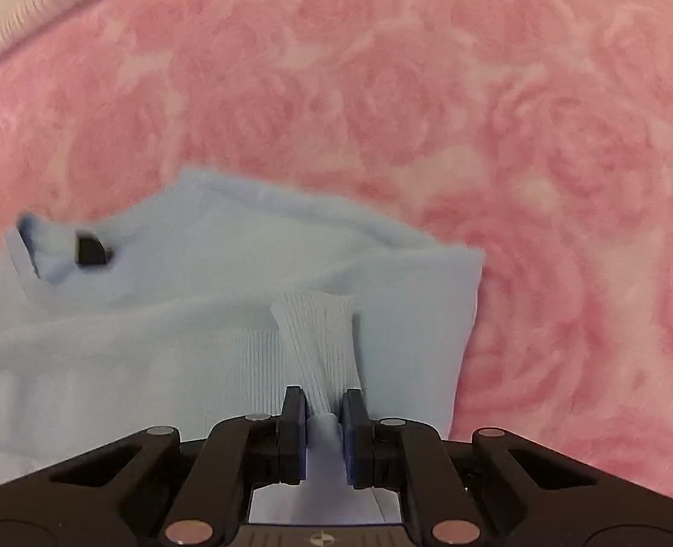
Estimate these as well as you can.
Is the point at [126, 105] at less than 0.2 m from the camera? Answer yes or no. No.
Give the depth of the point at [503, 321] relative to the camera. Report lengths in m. 0.198 m.
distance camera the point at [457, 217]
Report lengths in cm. 23.0 cm.
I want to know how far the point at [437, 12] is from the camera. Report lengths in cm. 31.3 cm.
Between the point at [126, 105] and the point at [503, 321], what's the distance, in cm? 37.1 cm.
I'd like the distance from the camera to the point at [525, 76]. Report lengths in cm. 26.3 cm.
